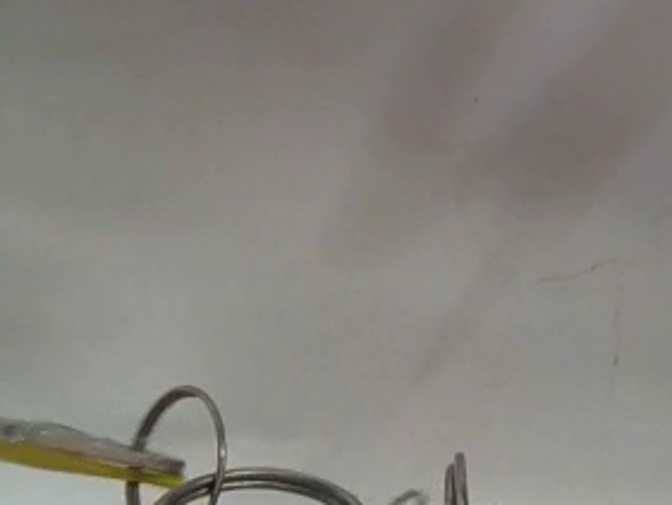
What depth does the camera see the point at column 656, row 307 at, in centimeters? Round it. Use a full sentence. Along the camera's viewing axis, the point at column 656, row 307 is 33 centimeters out.
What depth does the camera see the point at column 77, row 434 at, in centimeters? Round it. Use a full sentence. Along the camera's viewing axis, the point at column 77, row 434 is 24 centimeters out.
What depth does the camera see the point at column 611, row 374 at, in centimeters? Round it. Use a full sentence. Along the camera's viewing axis, the point at column 611, row 374 is 32 centimeters out.
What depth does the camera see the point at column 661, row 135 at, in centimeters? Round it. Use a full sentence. Along the camera's viewing axis, the point at column 661, row 135 is 33 centimeters out.
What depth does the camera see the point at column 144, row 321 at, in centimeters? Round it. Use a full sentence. Along the camera's viewing axis, the point at column 144, row 321 is 25 centimeters out.
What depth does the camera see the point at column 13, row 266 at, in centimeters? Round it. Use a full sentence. Along the camera's viewing axis, the point at column 13, row 266 is 23 centimeters out.
